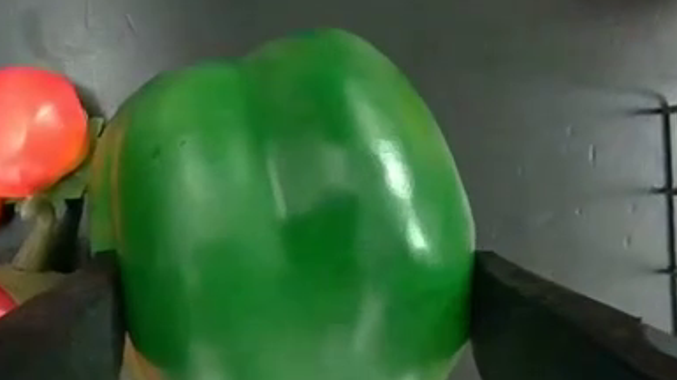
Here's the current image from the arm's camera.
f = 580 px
Q1. Between the claim that the small red tomato @ column 18, row 129 is further left than the green pepper @ column 285, row 241 and the claim that the green pepper @ column 285, row 241 is further left than the small red tomato @ column 18, row 129, which is mistaken, the second claim or the first claim?
A1. the second claim

Q2. Is pulling the green pepper @ column 285, row 241 to the left in the photo a way to move it away from the small red tomato @ column 18, row 129?
A2. no

